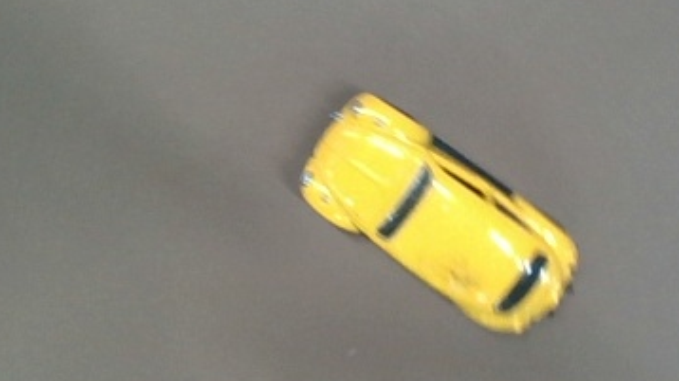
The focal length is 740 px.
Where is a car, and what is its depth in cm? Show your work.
Pixel: (440, 215)
Endpoints: (321, 136), (561, 300)
Apparent span = sqrt((561 - 321)^2 + (300 - 136)^2) = 291 px
Physical span ≈ 10.5 cm
Distance from the camera = focal length * physical span / apparent span = 740 * 10.5 / 291 = 26.7 cm
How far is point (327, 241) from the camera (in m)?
0.286
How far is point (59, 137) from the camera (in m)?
0.285
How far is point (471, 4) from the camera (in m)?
0.269
